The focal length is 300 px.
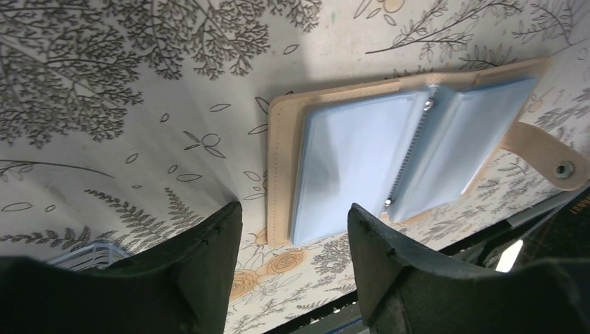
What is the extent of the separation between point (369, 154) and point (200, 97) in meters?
0.085

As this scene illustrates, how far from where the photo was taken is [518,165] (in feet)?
0.785

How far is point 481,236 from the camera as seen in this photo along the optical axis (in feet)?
1.089

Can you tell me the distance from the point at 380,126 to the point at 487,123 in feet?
0.222

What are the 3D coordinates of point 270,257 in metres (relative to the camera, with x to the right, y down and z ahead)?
(-0.017, 0.057, 0.195)

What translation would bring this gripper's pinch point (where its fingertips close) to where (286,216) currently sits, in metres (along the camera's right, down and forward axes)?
(-0.003, 0.007, 0.015)

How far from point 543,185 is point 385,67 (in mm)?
273

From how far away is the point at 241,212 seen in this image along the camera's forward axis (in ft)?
0.475

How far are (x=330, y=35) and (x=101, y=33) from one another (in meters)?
0.071

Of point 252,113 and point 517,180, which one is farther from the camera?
point 517,180

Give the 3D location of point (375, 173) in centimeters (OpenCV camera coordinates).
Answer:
(4.3, 0.2, 16.3)

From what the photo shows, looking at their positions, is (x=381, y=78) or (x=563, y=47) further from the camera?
(x=563, y=47)

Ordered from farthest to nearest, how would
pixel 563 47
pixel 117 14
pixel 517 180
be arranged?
1. pixel 517 180
2. pixel 563 47
3. pixel 117 14

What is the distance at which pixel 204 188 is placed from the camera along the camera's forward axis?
0.134 m

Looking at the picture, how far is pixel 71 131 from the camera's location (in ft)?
0.316

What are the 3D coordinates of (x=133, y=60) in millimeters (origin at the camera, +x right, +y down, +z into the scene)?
(-49, -33, 89)

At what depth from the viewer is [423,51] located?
12.6cm

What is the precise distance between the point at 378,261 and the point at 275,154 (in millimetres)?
63

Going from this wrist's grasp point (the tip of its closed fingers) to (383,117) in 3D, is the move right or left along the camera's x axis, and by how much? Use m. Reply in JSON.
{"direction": "right", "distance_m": 0.041}

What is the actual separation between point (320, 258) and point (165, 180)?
0.137 meters

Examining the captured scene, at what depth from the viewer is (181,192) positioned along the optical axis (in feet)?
0.428

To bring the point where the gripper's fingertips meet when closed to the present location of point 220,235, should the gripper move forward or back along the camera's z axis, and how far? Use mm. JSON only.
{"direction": "back", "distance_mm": 42}

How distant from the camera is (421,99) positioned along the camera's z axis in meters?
0.135

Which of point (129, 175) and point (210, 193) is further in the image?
point (210, 193)

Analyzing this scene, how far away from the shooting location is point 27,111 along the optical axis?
0.088m

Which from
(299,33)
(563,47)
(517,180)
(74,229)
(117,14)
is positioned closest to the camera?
(117,14)

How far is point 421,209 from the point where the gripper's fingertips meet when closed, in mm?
100
